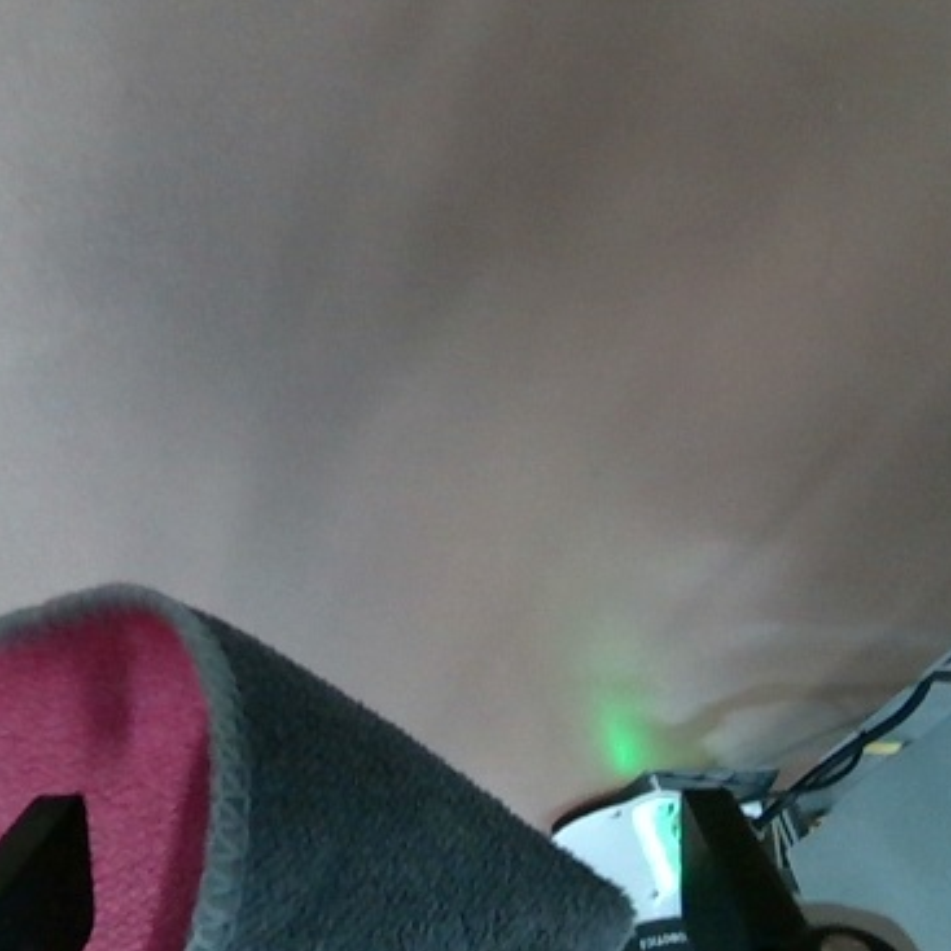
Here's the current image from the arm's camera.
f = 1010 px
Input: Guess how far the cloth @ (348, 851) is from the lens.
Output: 16.2cm
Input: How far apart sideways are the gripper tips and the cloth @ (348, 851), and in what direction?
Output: 0.6cm left
